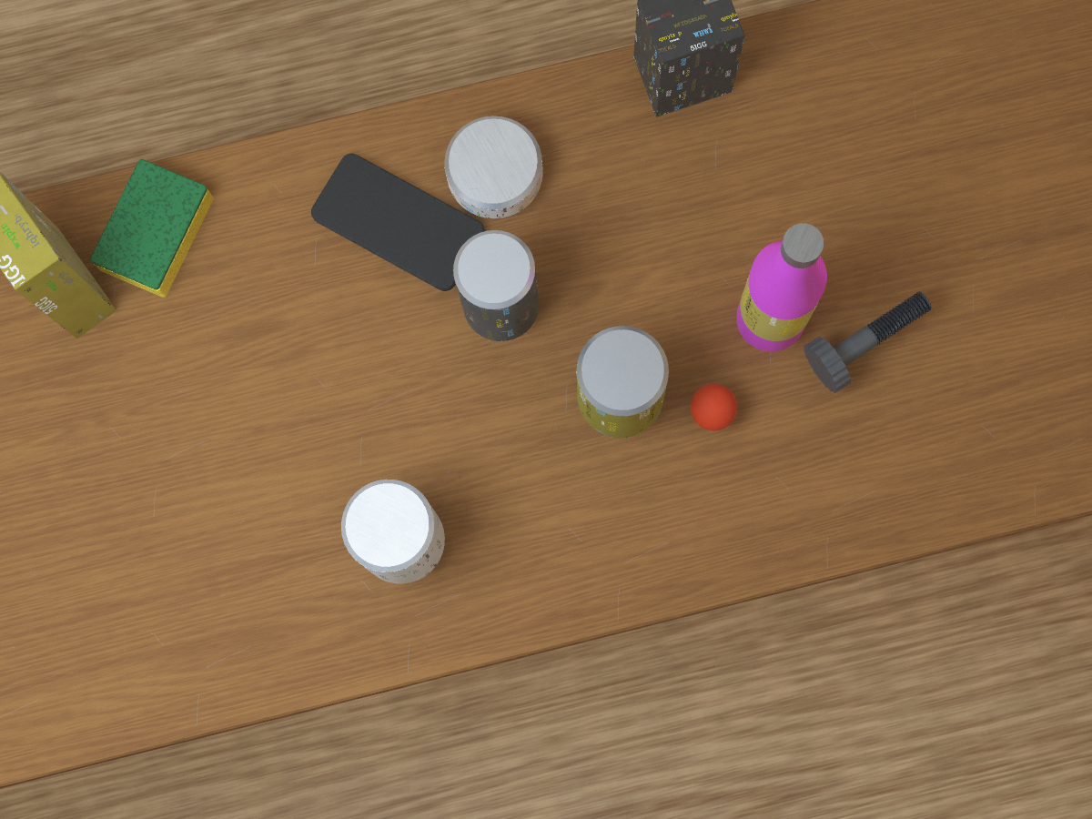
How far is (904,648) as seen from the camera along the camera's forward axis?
2199 mm

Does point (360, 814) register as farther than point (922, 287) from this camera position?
Yes

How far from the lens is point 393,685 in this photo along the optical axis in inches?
57.15

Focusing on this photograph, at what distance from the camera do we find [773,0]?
2.368m

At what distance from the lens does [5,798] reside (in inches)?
86.26

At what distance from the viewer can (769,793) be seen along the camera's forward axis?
2.169m

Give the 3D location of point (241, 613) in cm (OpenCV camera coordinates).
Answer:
(-25.8, 17.3, 146.6)

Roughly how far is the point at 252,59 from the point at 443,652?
1.185m

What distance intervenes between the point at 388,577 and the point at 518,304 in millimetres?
246

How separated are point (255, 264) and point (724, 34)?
0.453m

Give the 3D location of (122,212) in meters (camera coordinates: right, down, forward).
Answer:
(-0.367, -0.171, 1.501)

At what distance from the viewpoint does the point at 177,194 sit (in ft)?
4.931

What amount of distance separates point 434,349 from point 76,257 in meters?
0.320

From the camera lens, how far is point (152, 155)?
2.348m

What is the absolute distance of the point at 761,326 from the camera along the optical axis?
4.678 feet

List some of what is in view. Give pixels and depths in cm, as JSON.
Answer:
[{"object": "can", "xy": [497, 285], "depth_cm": 138.8}, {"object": "box", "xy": [686, 51], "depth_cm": 141.6}]

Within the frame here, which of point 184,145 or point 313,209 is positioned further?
point 184,145

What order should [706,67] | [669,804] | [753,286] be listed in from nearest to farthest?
1. [753,286]
2. [706,67]
3. [669,804]
